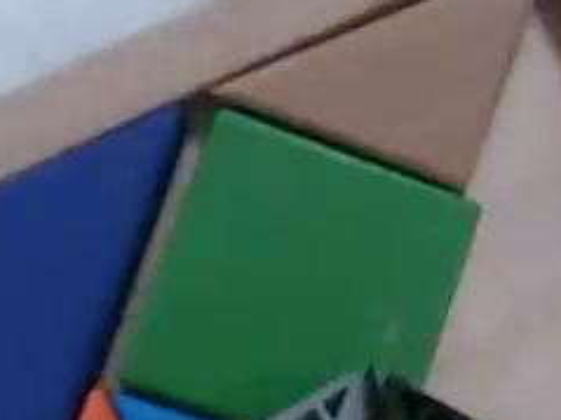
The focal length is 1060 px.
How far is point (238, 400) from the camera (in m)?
0.13
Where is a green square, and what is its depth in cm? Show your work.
Pixel: (306, 268)
Opposite edges: (165, 244), (434, 342)
Span in the image = √((434 − 165)² + (342 − 244)²) = 286 px
Actual span ≈ 3.6 cm
Distance = focal length × actual span ÷ span in the image = 1060 × 3.6 ÷ 286 = 13.3 cm
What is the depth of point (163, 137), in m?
0.14
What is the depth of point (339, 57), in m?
0.14
